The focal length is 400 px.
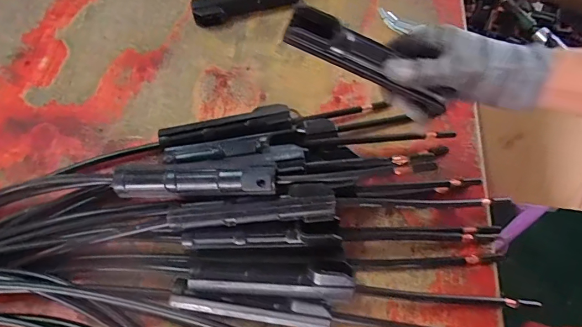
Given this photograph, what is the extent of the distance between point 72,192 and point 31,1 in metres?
0.342

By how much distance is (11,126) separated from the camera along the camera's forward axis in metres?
0.497

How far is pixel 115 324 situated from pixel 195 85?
301 millimetres

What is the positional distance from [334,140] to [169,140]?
0.188m

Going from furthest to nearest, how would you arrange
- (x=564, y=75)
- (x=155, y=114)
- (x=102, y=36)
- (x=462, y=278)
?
(x=102, y=36) > (x=155, y=114) > (x=462, y=278) > (x=564, y=75)

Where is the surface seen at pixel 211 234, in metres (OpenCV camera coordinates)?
(-0.078, 0.070, 0.393)

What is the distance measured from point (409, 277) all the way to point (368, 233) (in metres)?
0.066

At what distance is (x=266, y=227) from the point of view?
0.393m

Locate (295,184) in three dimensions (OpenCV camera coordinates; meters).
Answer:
(0.004, 0.020, 0.379)

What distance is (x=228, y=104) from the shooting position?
0.525 m

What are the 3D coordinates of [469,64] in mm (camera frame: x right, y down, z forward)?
(138, -76, 309)

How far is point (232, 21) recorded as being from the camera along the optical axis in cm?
58.5

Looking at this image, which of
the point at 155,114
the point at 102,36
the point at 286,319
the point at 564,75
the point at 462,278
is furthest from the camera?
the point at 102,36

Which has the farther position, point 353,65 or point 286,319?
point 286,319

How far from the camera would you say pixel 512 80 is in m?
0.311

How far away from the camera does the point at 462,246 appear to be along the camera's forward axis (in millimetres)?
444

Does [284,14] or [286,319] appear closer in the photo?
[286,319]

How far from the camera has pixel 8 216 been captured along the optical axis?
0.429 metres

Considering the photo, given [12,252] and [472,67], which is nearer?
[472,67]

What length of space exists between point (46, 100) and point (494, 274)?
57.9cm

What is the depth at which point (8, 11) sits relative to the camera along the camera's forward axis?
586 mm

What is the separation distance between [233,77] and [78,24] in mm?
247

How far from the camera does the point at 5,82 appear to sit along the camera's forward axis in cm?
52.8
